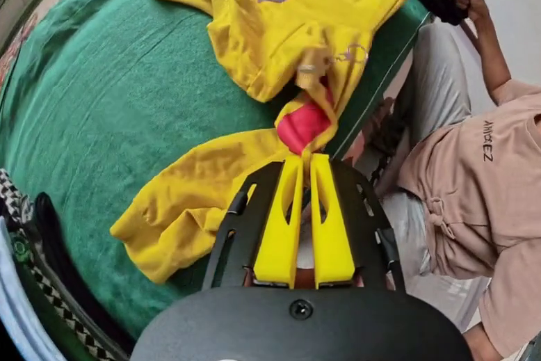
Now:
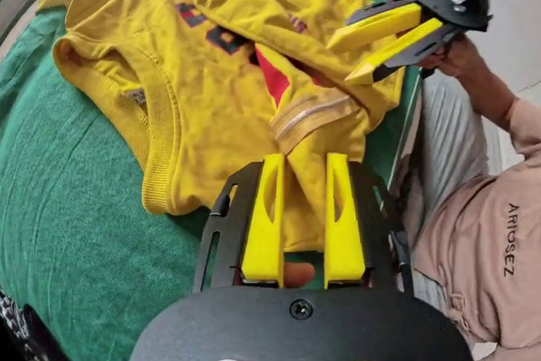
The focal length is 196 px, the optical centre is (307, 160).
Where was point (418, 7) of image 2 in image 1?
moved
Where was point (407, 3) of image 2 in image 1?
moved
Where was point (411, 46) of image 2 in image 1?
moved
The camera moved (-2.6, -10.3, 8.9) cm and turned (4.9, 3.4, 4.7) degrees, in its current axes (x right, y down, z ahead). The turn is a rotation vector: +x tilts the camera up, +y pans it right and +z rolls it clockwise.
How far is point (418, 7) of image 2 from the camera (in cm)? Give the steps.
Match in image 1: it moved, so can't triangulate
Depth ≈ 13.9 cm
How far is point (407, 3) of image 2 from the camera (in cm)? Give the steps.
Match in image 1: it moved, so can't triangulate
Depth ≈ 14.4 cm
